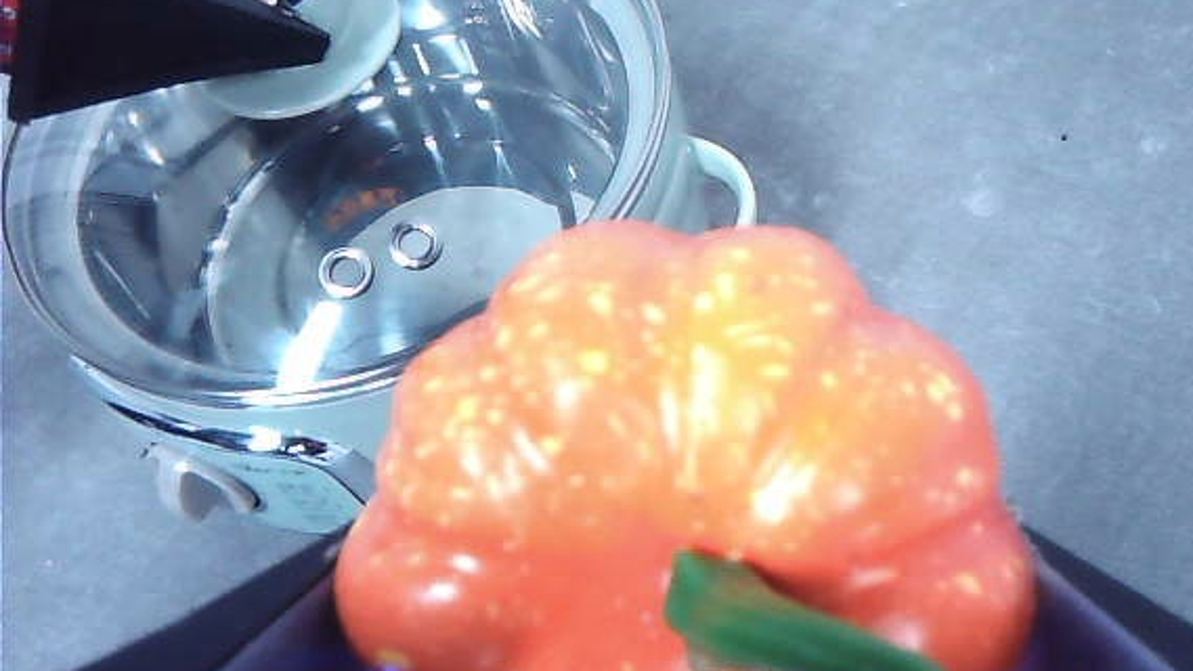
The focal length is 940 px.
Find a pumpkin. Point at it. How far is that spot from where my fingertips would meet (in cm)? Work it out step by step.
Where the fingertips would meet: pixel (686, 537), depth ≈ 13.4 cm
Pumpkin: pixel (671, 464), depth ≈ 8.8 cm
Ahead = object depth − fingertip depth = 8.8 − 13.4 = -4.6 cm
Right of the fingertips ≈ -0.1 cm
Down from the fingertips ≈ -1.6 cm
Total distance = √(ahead² + right² + down²) = √((-4.6)² + (-0.1)² + (-1.6)²) = 4.9 cm
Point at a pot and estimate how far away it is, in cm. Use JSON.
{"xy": [317, 131], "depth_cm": 43.8}
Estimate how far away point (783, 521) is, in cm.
8.6
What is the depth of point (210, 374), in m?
0.30
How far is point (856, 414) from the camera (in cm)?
9.1
